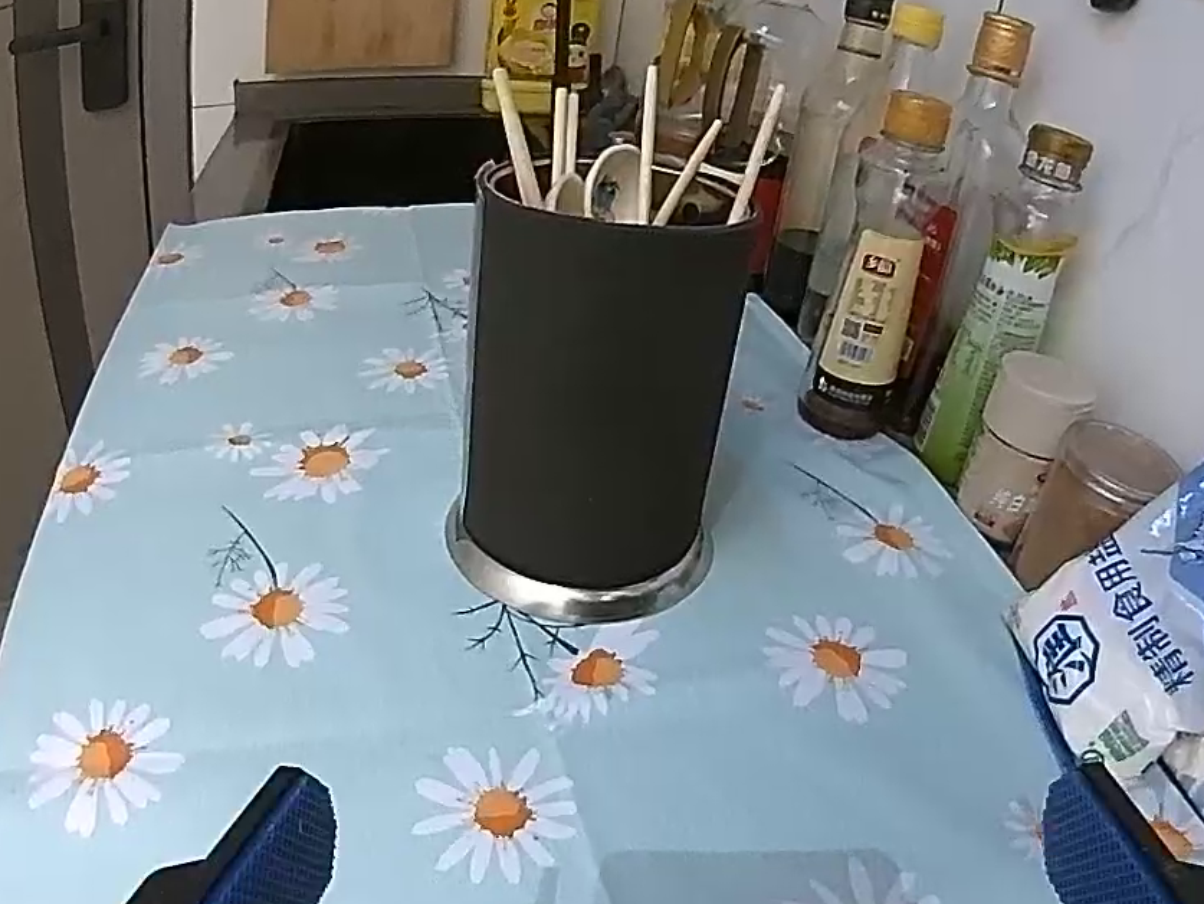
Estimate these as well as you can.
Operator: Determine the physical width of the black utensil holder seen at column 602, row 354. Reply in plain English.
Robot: I'd put it at 9.8 cm.
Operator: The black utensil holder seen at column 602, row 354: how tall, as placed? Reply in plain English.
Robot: Its top is 15.7 cm up.
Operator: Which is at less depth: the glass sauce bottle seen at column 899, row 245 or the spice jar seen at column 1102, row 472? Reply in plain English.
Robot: the spice jar
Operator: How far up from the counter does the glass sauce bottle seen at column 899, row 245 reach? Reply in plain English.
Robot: It stands 18.7 cm high.
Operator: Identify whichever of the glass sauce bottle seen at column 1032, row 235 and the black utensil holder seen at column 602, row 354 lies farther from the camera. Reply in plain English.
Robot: The glass sauce bottle is the more distant one.
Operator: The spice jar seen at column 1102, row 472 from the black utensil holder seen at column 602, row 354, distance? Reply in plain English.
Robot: It comes to 22.9 cm.
